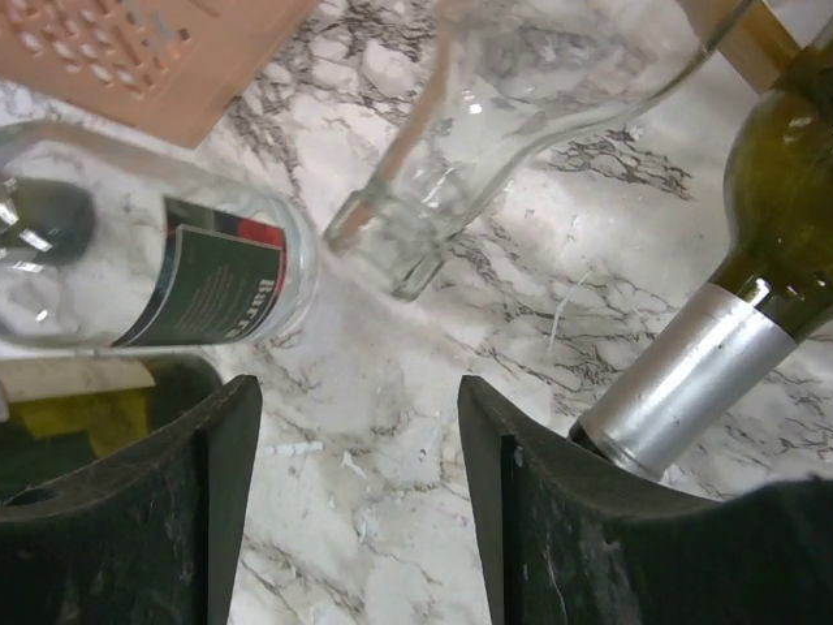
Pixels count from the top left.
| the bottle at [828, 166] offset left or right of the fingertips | 117 millimeters right |
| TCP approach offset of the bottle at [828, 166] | 36 millimeters |
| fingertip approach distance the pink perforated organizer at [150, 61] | 214 millimeters |
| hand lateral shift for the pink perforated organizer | 117 millimeters left |
